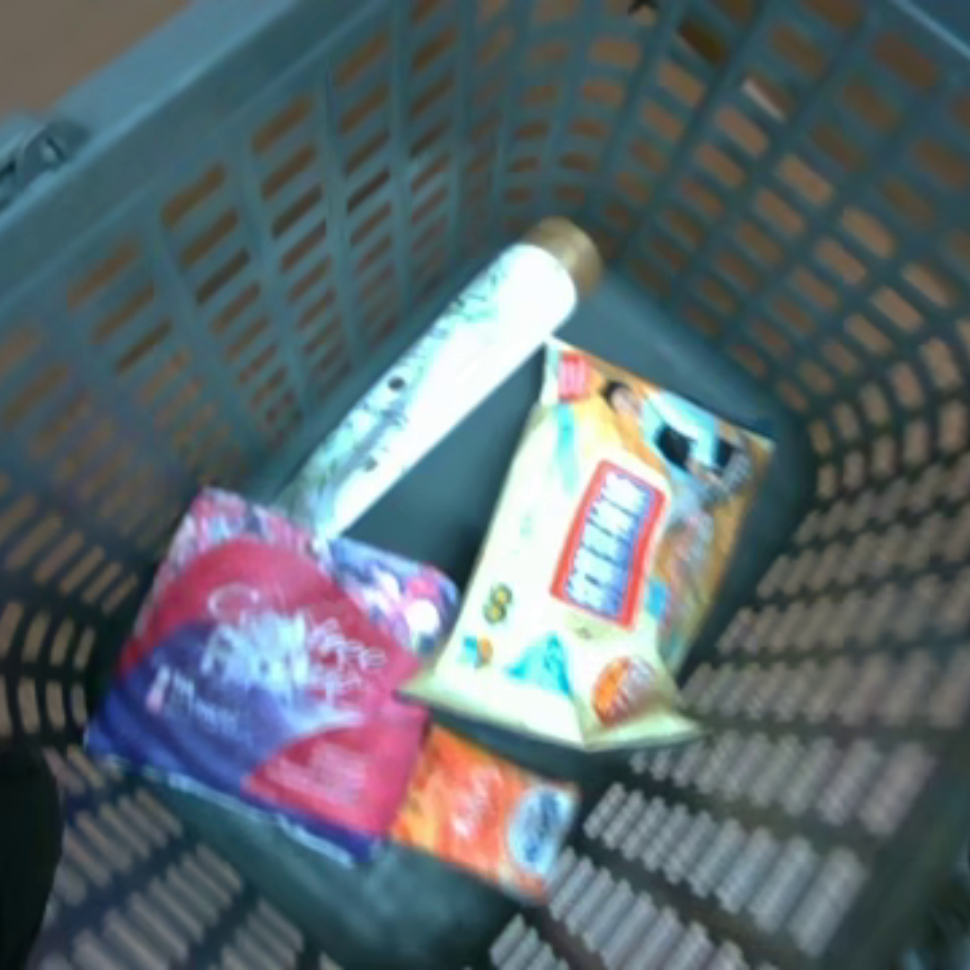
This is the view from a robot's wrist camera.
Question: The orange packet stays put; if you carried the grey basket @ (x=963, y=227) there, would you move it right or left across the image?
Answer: Left.

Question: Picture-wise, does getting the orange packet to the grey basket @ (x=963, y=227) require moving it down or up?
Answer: Up.

